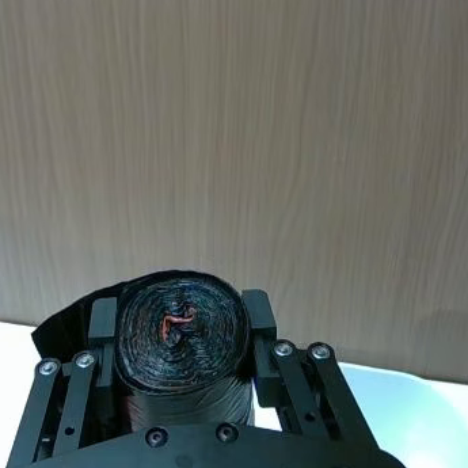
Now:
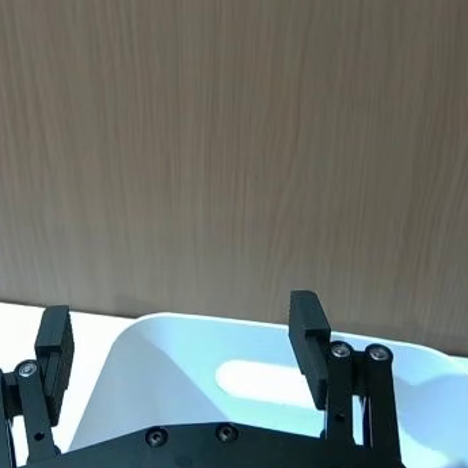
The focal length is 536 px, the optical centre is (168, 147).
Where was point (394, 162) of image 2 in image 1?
[391, 193]
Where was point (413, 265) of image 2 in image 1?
[410, 293]
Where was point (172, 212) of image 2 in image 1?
[176, 238]
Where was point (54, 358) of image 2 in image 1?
on the gripper
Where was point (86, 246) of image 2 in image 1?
[91, 270]
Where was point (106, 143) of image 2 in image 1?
[112, 171]
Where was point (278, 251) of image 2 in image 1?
[279, 278]
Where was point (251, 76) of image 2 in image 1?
[253, 110]
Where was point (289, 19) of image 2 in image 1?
[290, 57]
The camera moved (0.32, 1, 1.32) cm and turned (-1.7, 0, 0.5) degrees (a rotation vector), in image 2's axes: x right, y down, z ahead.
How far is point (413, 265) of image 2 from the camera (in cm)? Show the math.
Match in image 1: (410, 293)
Lens distortion: small
With the camera's turn undone = (410, 293) rotated by (1.7, 0, -0.5) degrees = (409, 274)
Shift in y = 274 - 265 = 9 px, too small to triangulate
Depth by eye ≈ 39.2 cm
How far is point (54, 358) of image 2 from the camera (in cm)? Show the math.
Match in image 1: it moves with the camera, so can't triangulate
Depth by eye ≈ 14.2 cm
